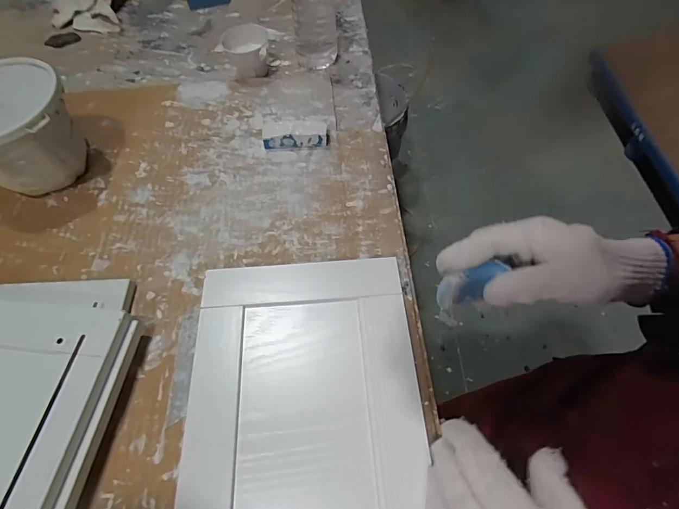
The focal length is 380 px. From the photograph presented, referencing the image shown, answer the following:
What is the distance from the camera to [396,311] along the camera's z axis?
0.334 m

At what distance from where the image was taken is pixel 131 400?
1.014 ft

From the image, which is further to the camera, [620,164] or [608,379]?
[620,164]

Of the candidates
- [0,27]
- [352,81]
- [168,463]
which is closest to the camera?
[168,463]

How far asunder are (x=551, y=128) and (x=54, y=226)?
173.5 cm

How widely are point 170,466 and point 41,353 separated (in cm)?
13.3

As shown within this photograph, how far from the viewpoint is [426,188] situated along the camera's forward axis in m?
1.431

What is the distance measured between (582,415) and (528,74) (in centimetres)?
172.7

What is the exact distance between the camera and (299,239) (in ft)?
1.273

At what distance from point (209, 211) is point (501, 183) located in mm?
1314

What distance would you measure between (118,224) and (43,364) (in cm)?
16.0

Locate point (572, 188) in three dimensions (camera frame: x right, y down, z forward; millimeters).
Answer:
(857, -242, 1412)

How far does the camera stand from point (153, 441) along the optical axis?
293mm

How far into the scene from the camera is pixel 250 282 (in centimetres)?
34.9

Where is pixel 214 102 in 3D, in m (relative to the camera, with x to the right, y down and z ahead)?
(-0.164, -0.200, 0.504)

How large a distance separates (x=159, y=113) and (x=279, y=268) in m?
0.301

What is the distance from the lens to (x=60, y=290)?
348 millimetres

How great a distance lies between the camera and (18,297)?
33.8cm

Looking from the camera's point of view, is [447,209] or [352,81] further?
[447,209]

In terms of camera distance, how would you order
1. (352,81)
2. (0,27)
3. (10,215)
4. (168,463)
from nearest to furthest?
(168,463)
(10,215)
(352,81)
(0,27)

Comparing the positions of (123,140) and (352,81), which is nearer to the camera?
(123,140)

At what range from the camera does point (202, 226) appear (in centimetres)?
40.0

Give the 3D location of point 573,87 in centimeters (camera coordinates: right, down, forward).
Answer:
(99.0, -70.7, 162.8)
